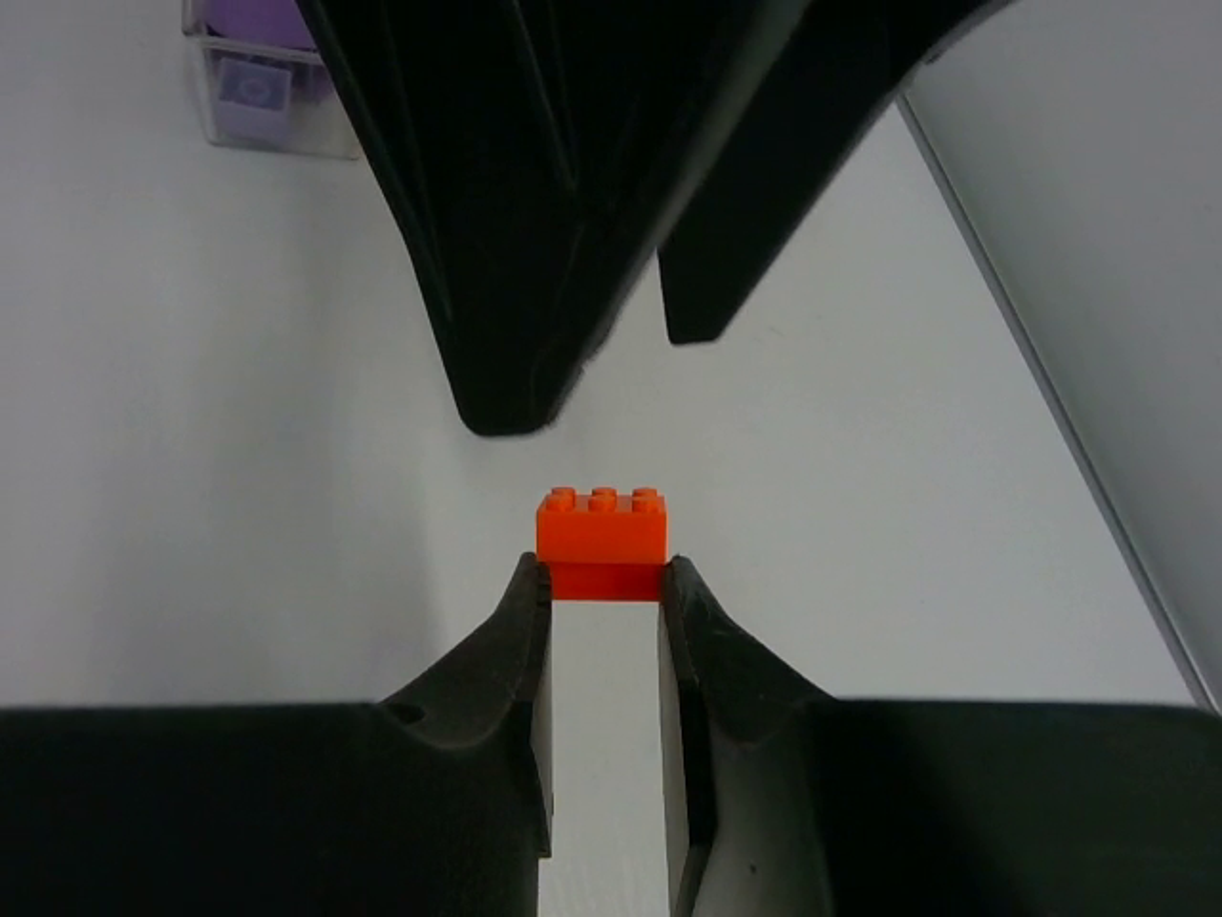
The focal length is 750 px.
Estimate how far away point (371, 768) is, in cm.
4.2
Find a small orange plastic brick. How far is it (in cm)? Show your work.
Position in the image: (600, 539)
Edge pixels: (537, 544), (665, 544)
Size in the image = 665 - 537 = 128 px
True size ≈ 2.4 cm
Depth = focal length × true size / size in the image = 750 × 2.4 / 128 = 14.1 cm
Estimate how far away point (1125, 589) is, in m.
0.477
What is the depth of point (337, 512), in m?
0.318
